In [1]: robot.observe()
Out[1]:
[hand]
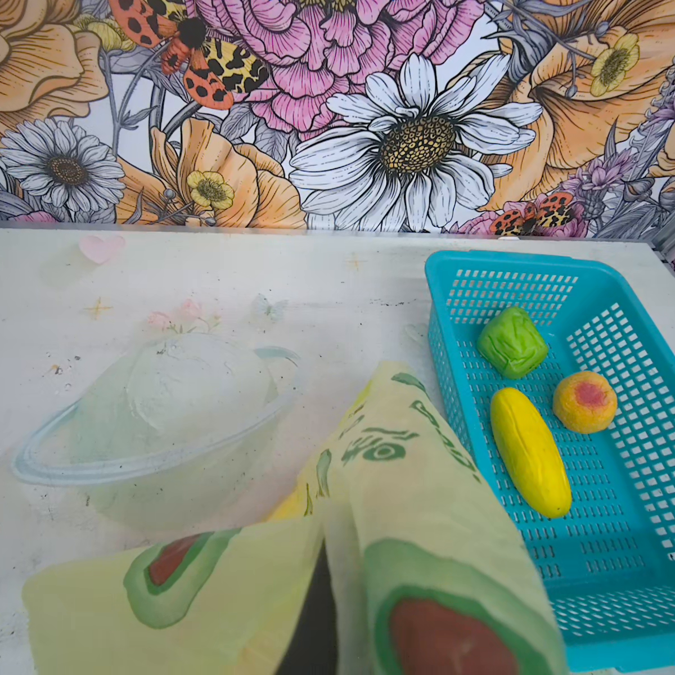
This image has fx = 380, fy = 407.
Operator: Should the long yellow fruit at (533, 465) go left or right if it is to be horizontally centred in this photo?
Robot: left
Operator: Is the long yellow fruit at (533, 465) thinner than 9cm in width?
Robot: yes
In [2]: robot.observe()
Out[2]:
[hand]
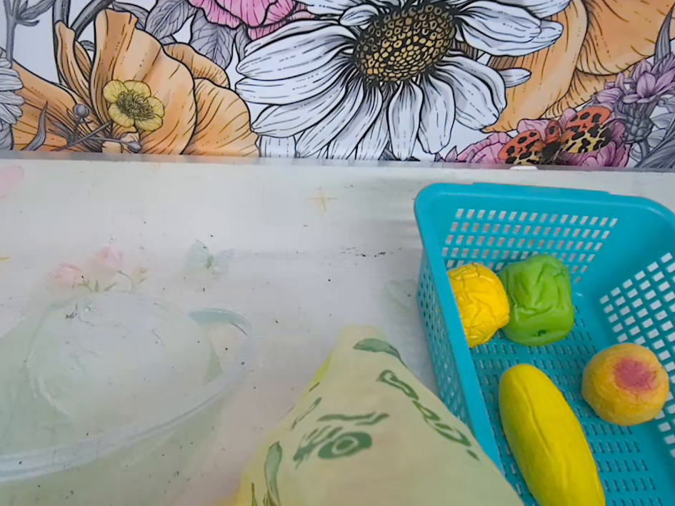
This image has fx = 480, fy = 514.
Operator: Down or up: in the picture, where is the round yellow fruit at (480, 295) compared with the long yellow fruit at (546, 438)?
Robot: up
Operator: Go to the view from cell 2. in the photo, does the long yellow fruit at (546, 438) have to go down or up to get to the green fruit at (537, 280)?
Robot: up
